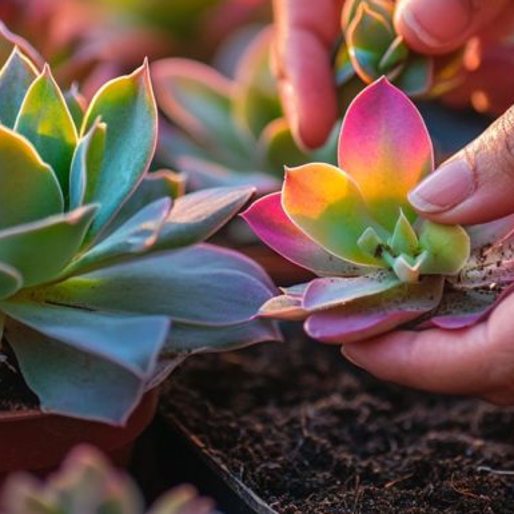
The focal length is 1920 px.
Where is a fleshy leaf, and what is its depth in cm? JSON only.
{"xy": [174, 287], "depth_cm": 48.1}
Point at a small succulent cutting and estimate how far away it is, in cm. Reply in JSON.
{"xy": [393, 236], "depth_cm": 48.2}
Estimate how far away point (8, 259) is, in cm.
46.2
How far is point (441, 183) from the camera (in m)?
0.47
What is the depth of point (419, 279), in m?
0.49
